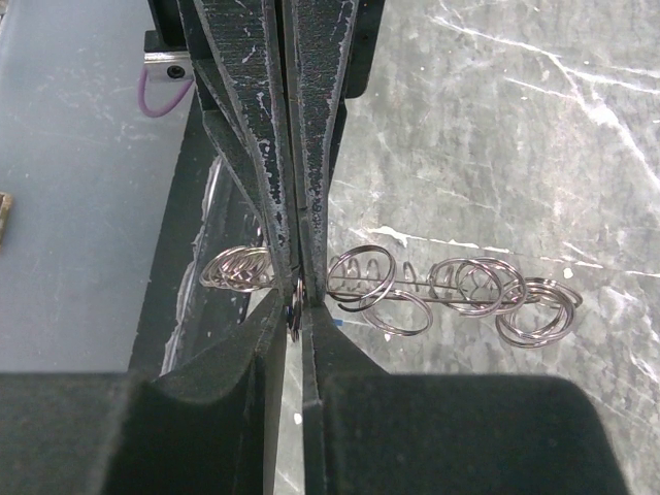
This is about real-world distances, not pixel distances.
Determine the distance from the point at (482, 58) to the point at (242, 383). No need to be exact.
38 centimetres
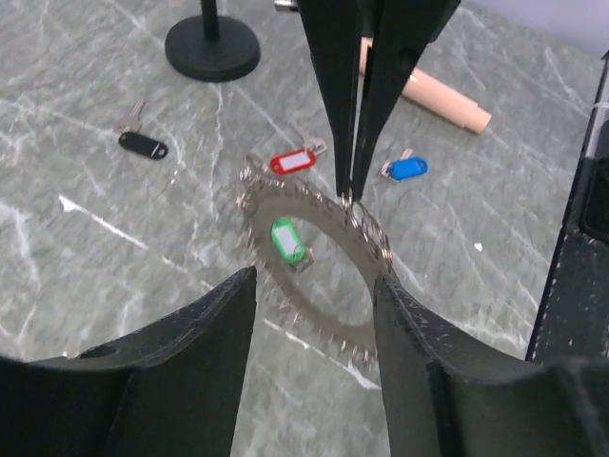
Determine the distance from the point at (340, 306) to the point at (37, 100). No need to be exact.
38 centimetres
